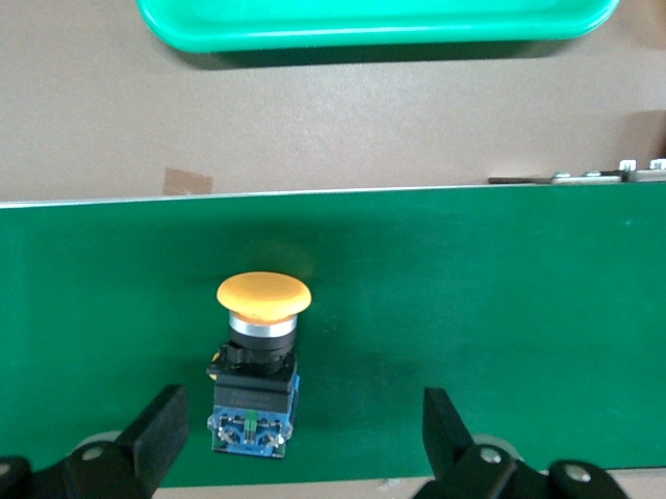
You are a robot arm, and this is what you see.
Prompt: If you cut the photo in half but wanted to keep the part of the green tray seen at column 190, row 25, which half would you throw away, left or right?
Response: right

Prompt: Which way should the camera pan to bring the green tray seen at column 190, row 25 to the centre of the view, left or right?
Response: left

